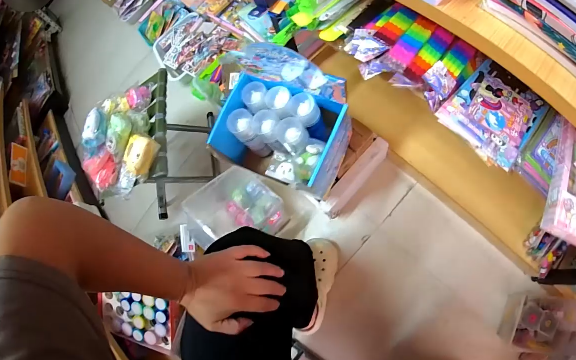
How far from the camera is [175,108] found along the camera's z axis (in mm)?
1082

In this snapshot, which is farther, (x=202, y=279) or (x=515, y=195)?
(x=515, y=195)

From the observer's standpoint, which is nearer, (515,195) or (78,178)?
(515,195)

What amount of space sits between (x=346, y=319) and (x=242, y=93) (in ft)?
2.103

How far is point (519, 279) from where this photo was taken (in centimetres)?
63.4

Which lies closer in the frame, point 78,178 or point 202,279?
point 202,279

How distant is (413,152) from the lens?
0.765 meters

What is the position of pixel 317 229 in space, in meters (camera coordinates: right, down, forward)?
(0.080, 0.138, 0.849)

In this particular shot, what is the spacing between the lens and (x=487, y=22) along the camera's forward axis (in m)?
0.268

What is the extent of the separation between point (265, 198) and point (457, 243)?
21.40 inches

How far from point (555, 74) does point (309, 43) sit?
661mm

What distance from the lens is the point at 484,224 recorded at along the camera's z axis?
69.0 centimetres

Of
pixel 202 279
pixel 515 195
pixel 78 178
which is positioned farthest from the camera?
pixel 78 178

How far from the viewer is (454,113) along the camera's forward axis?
0.419 meters

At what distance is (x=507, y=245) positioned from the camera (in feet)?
2.133

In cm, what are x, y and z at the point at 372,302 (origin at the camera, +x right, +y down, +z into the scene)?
(22.1, 33.7, 77.7)

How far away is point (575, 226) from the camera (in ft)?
0.855

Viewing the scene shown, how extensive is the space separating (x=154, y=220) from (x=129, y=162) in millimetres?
393

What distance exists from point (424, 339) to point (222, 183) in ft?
2.412

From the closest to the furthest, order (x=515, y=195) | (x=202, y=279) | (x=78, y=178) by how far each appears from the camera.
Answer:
(x=202, y=279), (x=515, y=195), (x=78, y=178)

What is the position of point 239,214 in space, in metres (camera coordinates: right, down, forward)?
(-0.139, 0.097, 0.870)

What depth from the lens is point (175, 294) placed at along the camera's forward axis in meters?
0.340

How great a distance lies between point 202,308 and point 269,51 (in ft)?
1.274
